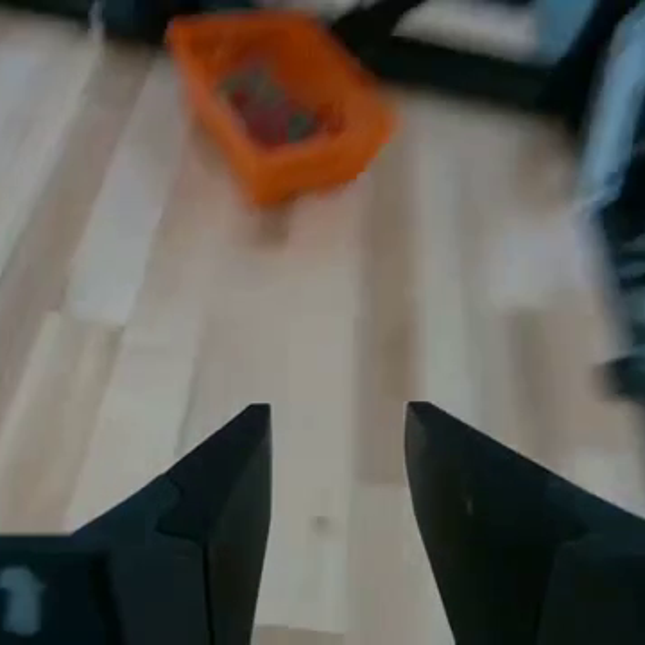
tool tip to the orange bin located at x=280, y=99 along axis (cm): 37.0
the orange bin located at x=280, y=99 alignment move from the tool axis (cm; positive means right and up): -2.0, 6.9
